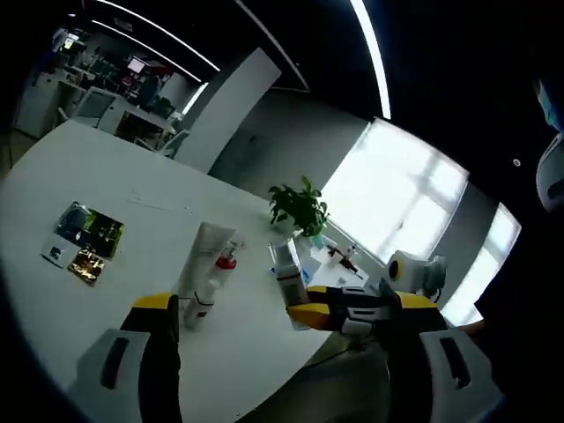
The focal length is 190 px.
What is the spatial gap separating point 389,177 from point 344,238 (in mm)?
1063

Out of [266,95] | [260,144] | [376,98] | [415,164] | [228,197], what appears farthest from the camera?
[266,95]

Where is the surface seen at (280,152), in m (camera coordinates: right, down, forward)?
(-0.089, -1.044, 3.165)

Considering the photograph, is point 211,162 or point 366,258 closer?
point 366,258

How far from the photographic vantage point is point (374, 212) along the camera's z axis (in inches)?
90.03

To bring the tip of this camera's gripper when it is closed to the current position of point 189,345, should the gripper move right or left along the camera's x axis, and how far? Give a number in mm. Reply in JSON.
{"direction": "left", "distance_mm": 154}

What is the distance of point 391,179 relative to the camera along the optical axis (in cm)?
224.3

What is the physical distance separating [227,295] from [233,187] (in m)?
1.125

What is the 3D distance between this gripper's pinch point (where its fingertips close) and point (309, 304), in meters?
0.091

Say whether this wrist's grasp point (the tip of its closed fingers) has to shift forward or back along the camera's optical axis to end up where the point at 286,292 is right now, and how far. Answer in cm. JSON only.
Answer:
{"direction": "forward", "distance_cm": 6.9}

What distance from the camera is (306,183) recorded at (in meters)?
1.175

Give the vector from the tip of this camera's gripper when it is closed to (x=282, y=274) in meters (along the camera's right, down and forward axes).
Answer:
(-0.001, 0.017, 0.068)

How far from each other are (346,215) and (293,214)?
1.615 meters

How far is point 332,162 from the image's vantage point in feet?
8.832

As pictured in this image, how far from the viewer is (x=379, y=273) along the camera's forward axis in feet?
6.726

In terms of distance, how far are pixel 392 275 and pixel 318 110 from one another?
3415 millimetres

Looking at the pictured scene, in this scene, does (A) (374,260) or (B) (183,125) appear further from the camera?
(B) (183,125)

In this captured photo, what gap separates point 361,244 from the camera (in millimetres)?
2290

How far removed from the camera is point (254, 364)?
0.831ft

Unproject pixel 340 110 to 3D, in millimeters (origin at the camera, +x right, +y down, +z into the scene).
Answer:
(947, -1740, 2787)

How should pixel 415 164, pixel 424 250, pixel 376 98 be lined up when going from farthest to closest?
pixel 376 98, pixel 415 164, pixel 424 250

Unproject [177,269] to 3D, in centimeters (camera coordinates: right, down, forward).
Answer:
(-24.0, 12.8, 35.1)

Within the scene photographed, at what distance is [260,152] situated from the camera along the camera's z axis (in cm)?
337.9

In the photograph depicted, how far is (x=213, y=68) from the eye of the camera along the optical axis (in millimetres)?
3998

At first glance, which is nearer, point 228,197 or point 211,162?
point 228,197

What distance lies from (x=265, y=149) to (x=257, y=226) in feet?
8.788

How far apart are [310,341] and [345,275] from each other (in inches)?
33.62
